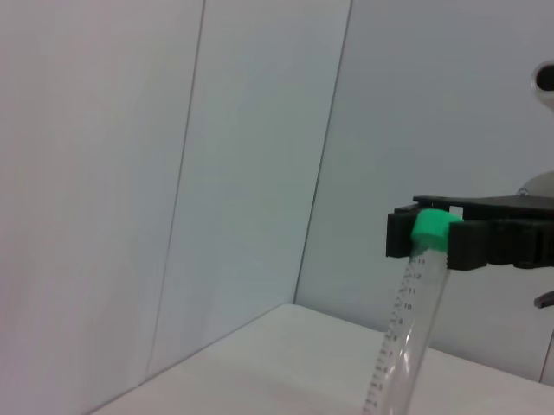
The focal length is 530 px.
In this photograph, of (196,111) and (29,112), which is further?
(196,111)

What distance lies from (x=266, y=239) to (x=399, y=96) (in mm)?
296

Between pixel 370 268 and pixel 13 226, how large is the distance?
23.07 inches

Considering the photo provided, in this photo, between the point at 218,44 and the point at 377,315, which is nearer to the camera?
the point at 218,44

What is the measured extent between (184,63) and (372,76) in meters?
0.408

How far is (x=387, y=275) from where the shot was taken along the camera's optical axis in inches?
32.44

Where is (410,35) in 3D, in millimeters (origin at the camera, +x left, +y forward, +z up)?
(-203, 777, 256)

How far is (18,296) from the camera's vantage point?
37.5 centimetres

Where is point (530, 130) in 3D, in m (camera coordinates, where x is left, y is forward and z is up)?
(-0.353, 0.727, 0.108)

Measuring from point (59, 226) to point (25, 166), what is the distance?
57 mm

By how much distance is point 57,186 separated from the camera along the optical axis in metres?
0.380

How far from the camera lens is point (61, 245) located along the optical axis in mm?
397

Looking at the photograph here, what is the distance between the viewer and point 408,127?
79.0cm

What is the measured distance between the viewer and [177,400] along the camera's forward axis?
0.521 metres

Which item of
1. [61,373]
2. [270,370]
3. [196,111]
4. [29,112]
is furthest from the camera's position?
[270,370]

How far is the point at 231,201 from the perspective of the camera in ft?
2.011

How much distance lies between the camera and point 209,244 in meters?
0.592
